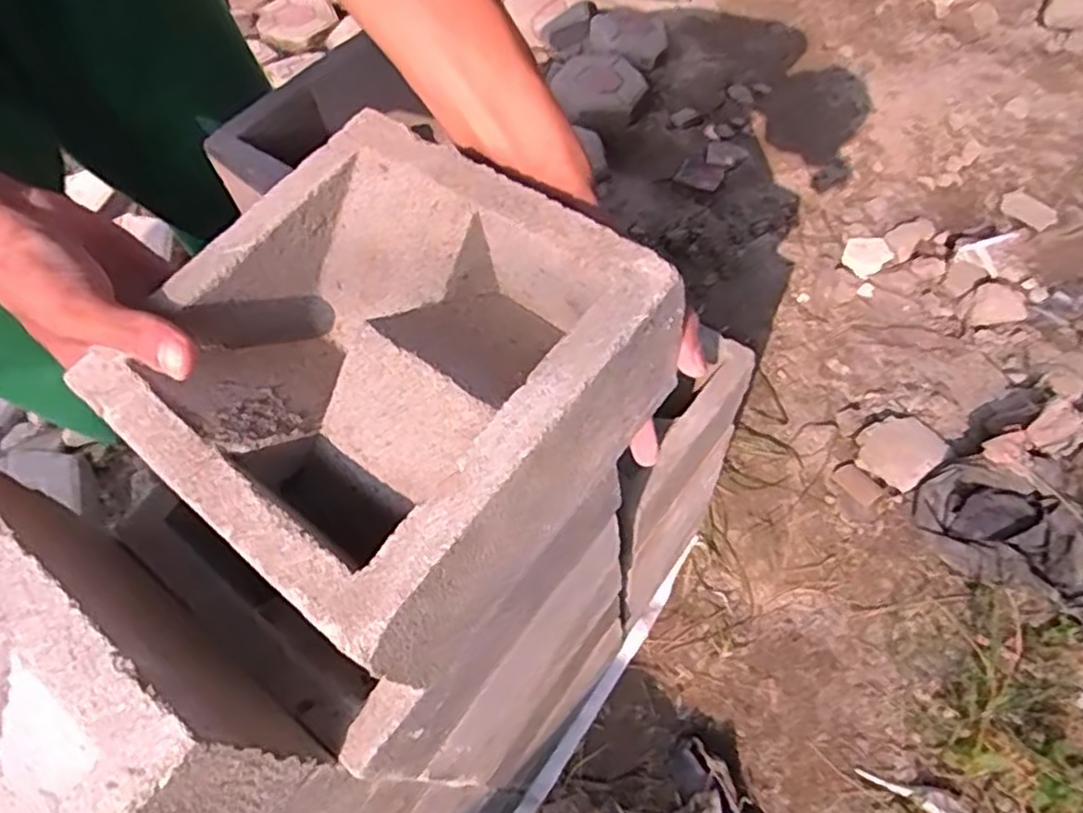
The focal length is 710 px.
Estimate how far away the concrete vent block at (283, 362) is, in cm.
33.7
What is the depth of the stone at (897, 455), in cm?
102.8
